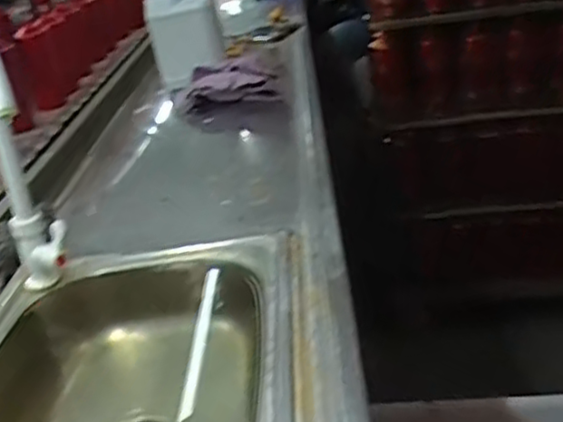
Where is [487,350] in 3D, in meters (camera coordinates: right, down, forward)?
(0.474, 0.323, 1.669)

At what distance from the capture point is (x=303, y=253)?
817 mm

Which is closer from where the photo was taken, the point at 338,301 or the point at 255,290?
the point at 338,301

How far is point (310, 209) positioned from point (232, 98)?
0.599 metres

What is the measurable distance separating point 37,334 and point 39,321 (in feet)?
0.049

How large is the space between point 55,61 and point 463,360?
127.0 centimetres

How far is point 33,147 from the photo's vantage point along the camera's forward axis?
1308 mm

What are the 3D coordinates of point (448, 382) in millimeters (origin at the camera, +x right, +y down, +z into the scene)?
(391, 403, 1696)

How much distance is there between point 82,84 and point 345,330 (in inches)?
51.70

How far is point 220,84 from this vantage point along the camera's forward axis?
1445mm

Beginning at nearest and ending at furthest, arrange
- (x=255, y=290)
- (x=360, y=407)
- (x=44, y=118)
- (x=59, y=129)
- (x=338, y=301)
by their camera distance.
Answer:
1. (x=360, y=407)
2. (x=338, y=301)
3. (x=255, y=290)
4. (x=59, y=129)
5. (x=44, y=118)

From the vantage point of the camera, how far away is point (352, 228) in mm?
1817

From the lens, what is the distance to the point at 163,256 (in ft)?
2.837

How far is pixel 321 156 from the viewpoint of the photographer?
1099 millimetres

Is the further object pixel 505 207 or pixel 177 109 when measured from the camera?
pixel 505 207

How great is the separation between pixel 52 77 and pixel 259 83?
669 mm

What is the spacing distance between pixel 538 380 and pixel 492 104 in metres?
0.638

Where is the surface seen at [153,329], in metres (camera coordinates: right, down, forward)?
(-0.149, 0.137, 0.818)

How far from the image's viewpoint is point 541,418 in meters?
1.148

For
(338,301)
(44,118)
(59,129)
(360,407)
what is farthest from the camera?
(44,118)

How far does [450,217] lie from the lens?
1.761 metres

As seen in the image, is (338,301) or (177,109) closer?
(338,301)

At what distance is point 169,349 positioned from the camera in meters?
0.817
